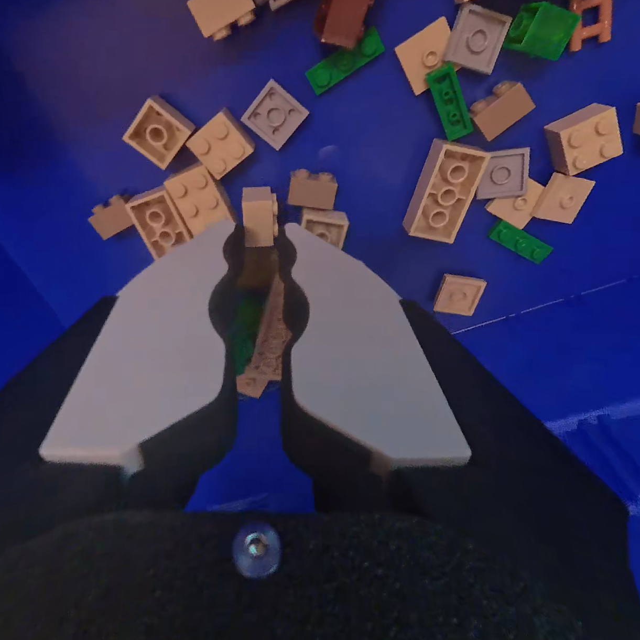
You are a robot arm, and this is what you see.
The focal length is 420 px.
Estimate how far from the lens pixel column 576, row 268 is. (in mm) Digits only. 177
What's the depth to pixel column 422, row 109? (in mm) Digits only. 136
the depth at pixel column 151, row 102? (in mm) Digits only. 114
When you look at this picture and think about how far things are from the camera, which would you say is nearer, pixel column 75, row 63 or pixel column 400, row 458? pixel column 400, row 458
Does pixel column 266, row 312 or pixel column 32, row 606 sit farther from the camera? pixel column 266, row 312
Estimate how far pixel column 400, row 458 lies from pixel column 422, row 109 in the physical scene. (in mm) Digits only. 114
